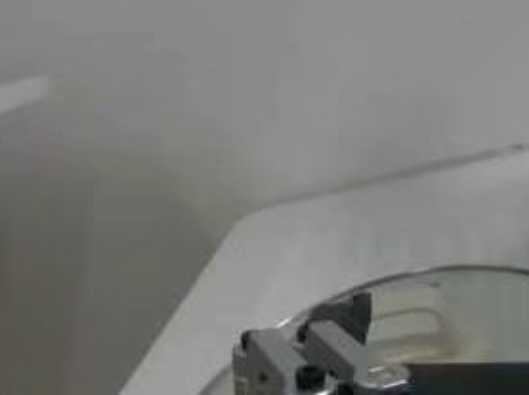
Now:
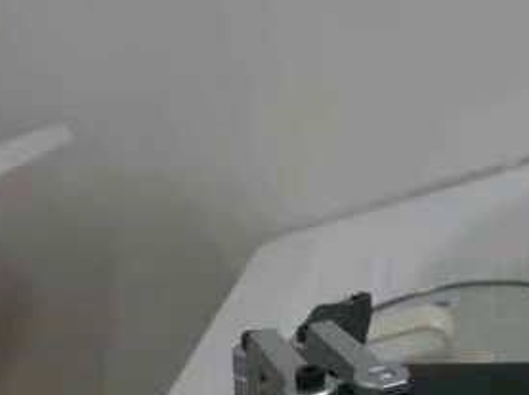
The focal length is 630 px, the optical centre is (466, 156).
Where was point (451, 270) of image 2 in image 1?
[442, 252]
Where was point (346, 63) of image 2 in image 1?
[344, 36]
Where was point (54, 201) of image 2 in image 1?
[32, 159]
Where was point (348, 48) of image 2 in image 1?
[347, 20]
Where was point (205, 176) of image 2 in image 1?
[191, 143]
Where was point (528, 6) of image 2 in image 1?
out of view
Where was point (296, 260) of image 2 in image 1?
[282, 234]
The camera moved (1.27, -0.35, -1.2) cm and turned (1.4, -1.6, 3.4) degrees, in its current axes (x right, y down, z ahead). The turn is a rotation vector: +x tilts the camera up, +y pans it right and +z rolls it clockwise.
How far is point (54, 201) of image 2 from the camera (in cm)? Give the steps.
Same point in image 1: (32, 159)
Lens distortion: small
With the camera's turn undone = (32, 159) rotated by (-1.4, 1.6, -3.4) degrees = (58, 199)
Shift in x = 58 - 54 = 4 px, too small to triangulate
Estimated depth ≈ 73.5 cm
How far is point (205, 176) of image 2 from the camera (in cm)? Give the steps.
Same point in image 1: (191, 143)
Lens distortion: small
With the camera's turn undone = (191, 143) rotated by (-1.4, 1.6, -3.4) degrees = (212, 174)
Shift in x = 212 - 205 = 7 px, too small to triangulate
Estimated depth ≈ 73.6 cm
